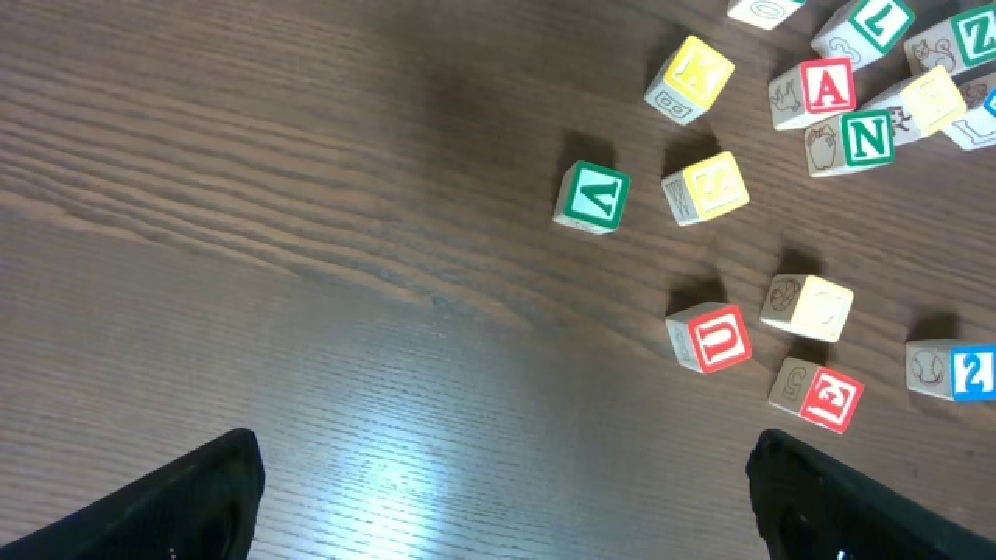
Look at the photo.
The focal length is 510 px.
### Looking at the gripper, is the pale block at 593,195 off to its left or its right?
right

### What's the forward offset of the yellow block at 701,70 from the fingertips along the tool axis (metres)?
0.216

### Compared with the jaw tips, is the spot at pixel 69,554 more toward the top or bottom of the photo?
Bottom.

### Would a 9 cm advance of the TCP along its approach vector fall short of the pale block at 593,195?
Yes.

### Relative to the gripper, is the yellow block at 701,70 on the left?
No.

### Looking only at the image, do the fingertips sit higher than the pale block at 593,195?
No.

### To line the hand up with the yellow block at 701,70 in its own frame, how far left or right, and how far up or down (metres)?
right by 0.105, then up by 0.055

